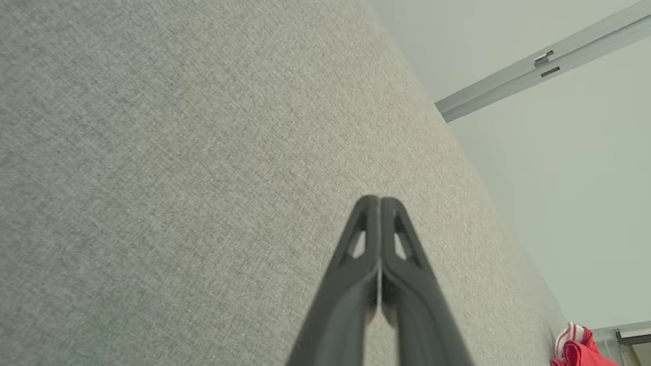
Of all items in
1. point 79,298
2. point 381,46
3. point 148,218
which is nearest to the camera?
point 79,298

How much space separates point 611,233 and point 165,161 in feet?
3.375

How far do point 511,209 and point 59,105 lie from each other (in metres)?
0.939

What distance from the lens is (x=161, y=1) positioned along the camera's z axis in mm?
188

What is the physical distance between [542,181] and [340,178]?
0.755 metres

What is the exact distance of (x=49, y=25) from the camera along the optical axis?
0.148m

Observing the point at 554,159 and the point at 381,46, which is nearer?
the point at 381,46

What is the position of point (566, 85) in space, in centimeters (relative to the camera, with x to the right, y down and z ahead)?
(45.3, -18.5, 68.4)

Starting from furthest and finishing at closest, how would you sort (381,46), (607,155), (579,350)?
(607,155)
(579,350)
(381,46)

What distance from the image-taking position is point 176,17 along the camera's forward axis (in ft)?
0.628

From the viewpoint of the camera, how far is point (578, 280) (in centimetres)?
97.9

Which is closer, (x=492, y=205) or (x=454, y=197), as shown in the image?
(x=454, y=197)

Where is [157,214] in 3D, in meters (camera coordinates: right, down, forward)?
(-0.066, 0.012, 0.157)

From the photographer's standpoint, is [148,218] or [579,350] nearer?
[148,218]

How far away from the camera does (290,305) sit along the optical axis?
19.0cm

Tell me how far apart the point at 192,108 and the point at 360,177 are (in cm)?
12.0

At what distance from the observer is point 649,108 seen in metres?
0.659

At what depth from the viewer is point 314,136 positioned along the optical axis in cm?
23.9

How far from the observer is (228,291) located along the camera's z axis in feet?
0.556

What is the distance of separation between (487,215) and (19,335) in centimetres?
43.3

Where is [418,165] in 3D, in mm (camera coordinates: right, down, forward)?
(82, -16, 335)

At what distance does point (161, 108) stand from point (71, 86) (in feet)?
0.109

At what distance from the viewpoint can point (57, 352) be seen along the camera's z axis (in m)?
0.125
